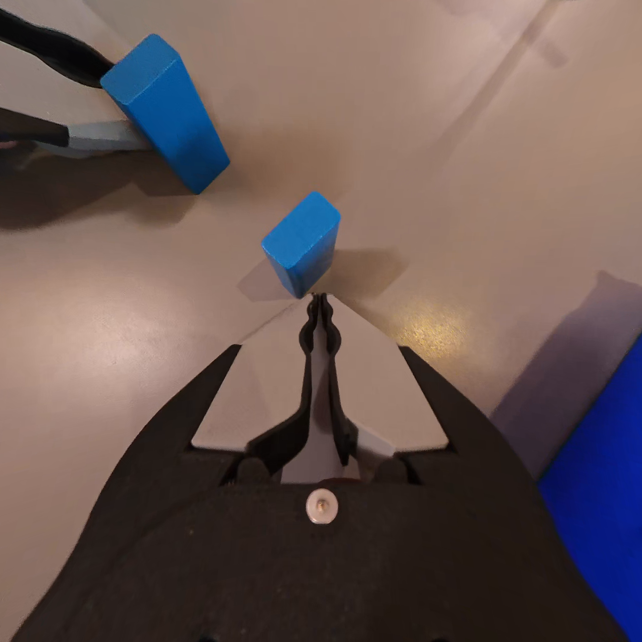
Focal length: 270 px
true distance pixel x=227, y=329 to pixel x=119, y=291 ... 2.6 inches.
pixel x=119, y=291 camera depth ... 6.1 inches.
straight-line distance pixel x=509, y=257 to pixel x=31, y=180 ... 11.3 inches.
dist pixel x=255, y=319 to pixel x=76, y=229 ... 4.6 inches.
